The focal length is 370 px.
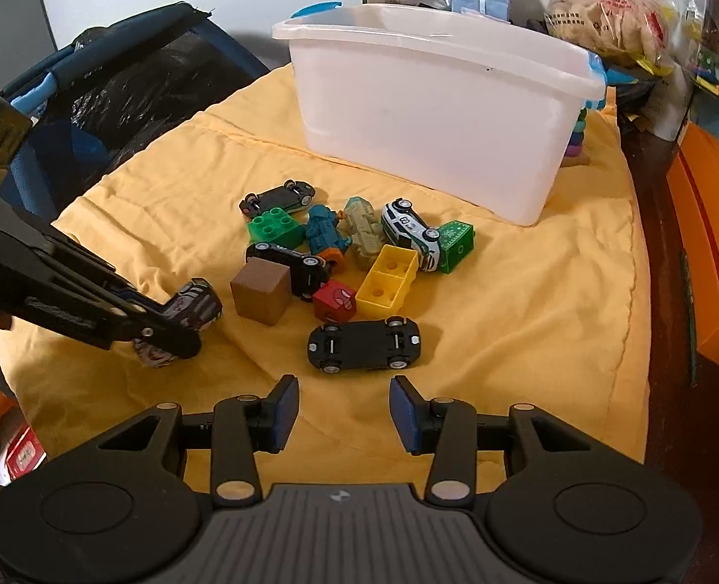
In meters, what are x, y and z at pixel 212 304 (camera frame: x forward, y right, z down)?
(0.212, -0.091, 0.007)

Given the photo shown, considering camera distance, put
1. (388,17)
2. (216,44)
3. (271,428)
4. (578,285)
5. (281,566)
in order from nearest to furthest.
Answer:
(281,566) < (271,428) < (578,285) < (388,17) < (216,44)

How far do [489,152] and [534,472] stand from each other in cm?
21.2

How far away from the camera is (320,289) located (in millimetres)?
215

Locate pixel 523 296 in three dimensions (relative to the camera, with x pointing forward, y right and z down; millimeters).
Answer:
(207, 101, 2)

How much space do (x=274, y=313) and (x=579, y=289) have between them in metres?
0.19

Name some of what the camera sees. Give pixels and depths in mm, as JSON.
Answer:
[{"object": "yellow brick", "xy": [388, 277], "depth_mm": 210}, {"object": "overturned black car", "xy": [364, 344], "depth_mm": 190}, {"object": "white container", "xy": [428, 115], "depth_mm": 224}, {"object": "green brick", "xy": [275, 227], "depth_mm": 246}, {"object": "brown cube", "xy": [260, 290], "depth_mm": 205}, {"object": "red cube", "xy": [333, 302], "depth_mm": 205}]

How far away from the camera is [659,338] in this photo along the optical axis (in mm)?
206

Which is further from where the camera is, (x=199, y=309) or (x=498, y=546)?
(x=199, y=309)

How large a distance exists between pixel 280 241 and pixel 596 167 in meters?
0.29

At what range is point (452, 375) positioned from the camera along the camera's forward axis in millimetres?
185

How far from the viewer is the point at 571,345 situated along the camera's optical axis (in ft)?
0.60

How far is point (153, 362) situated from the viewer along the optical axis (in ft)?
0.64

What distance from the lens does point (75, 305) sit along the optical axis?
13.7cm

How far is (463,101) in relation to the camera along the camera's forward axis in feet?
0.66

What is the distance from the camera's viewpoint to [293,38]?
0.22m

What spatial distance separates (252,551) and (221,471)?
0.073 feet

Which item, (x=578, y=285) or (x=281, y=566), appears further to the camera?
(x=578, y=285)
